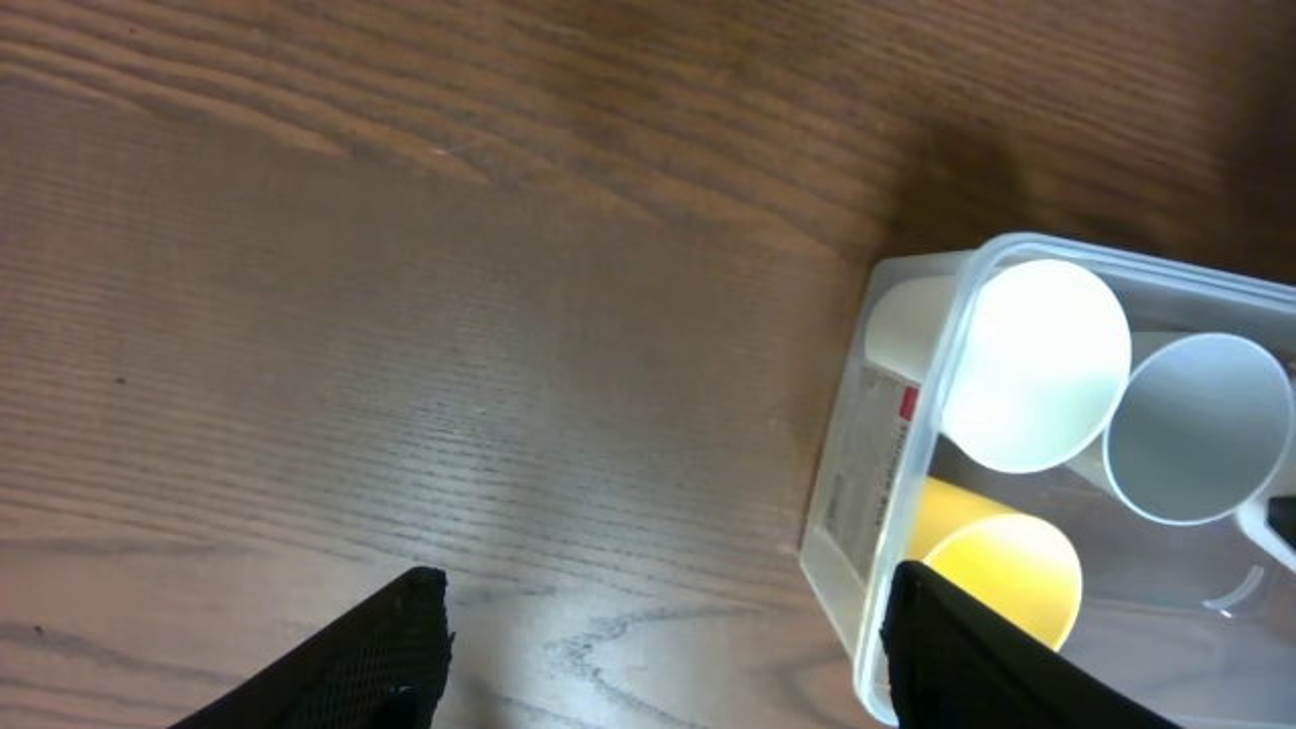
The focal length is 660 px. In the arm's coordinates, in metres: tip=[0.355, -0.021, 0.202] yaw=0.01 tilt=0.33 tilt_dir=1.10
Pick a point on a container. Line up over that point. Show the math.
Container: at (1181, 638)
Spot straight below the gripper: (577, 364)
Error right in the image: about 0.350 m
Error up in the image: about -0.168 m
Image right, in the arm's axes = (cos(yaw), sin(yaw)) = (cos(0.01), sin(0.01)) = (1.000, 0.010)
Image up, in the arm's axes = (-sin(yaw), cos(yaw)) = (-0.010, 1.000)
Move = error right * image right + error up * image up = 0.350 * (1.000, 0.010) + (-0.168) * (-0.010, 1.000) = (0.352, -0.165) m
New position = tip + move = (0.355, -0.021) + (0.352, -0.165) = (0.707, -0.186) m
Length of the move = sqrt(0.352^2 + (-0.165)^2) = 0.389 m
Lined up already (within 0.02 m)? 0.389 >= 0.02, so no
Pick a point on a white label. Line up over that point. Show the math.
White label: at (861, 456)
Spot straight below the gripper: (577, 364)
Error right in the image: about 0.117 m
Error up in the image: about -0.033 m
Image right, in the arm's axes = (cos(yaw), sin(yaw)) = (cos(0.01), sin(0.01)) = (1.000, 0.010)
Image up, in the arm's axes = (-sin(yaw), cos(yaw)) = (-0.010, 1.000)
Move = error right * image right + error up * image up = 0.117 * (1.000, 0.010) + (-0.033) * (-0.010, 1.000) = (0.117, -0.032) m
New position = tip + move = (0.355, -0.021) + (0.117, -0.032) = (0.472, -0.053) m
Length of the move = sqrt(0.117^2 + (-0.032)^2) = 0.121 m
Lined up already (within 0.02 m)? 0.121 >= 0.02, so no
